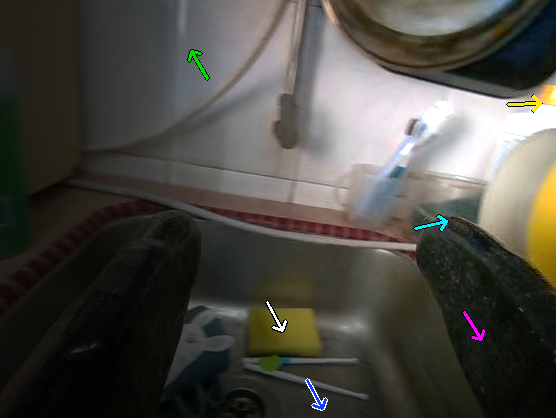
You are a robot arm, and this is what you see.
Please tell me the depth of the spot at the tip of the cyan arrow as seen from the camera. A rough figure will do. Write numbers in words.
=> Four inches.
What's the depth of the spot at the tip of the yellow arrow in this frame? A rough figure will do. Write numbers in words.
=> Eighteen inches.
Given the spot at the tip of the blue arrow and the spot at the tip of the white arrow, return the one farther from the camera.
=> The spot at the tip of the white arrow.
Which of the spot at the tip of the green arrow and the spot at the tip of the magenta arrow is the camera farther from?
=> The spot at the tip of the green arrow.
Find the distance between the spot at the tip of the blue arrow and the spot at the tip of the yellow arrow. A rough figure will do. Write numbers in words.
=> Eighteen inches.
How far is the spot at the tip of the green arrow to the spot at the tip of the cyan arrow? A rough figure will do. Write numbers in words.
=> Eighteen inches.
